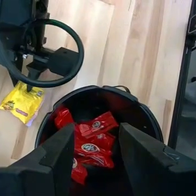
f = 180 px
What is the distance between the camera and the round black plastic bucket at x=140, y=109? Approx. 0.266 meters
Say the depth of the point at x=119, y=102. Approx. 0.285 meters
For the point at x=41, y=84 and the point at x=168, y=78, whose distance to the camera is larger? The point at x=168, y=78
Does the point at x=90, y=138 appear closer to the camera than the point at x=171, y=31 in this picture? Yes
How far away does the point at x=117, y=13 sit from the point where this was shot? Approx. 0.411 meters
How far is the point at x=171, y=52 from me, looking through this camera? Approx. 0.432 meters
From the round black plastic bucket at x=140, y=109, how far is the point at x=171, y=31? Approx. 0.269 meters
